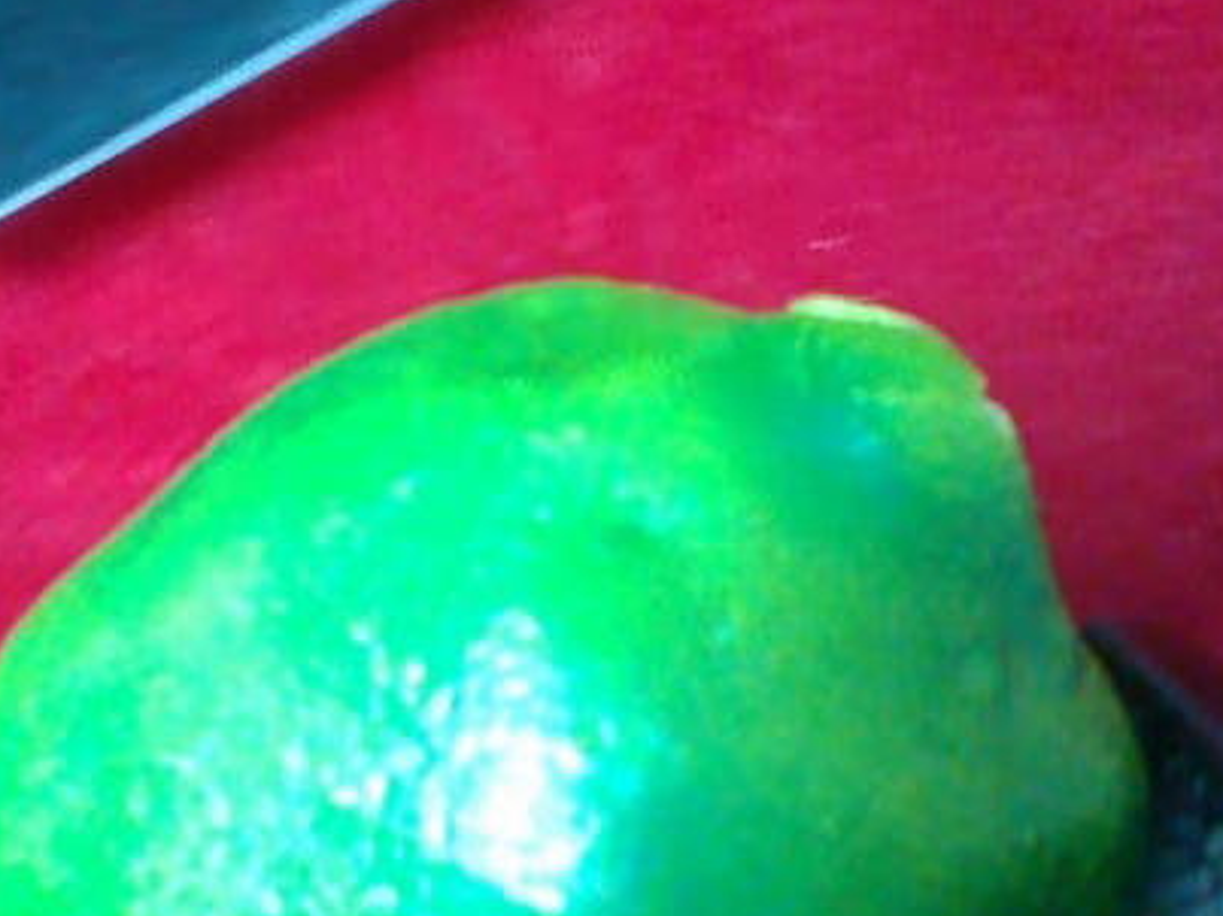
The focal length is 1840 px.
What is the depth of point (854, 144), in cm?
25.1
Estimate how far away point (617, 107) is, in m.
0.25
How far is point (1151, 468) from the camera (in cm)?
26.4
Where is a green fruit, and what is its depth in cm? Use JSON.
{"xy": [599, 662], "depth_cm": 7.7}
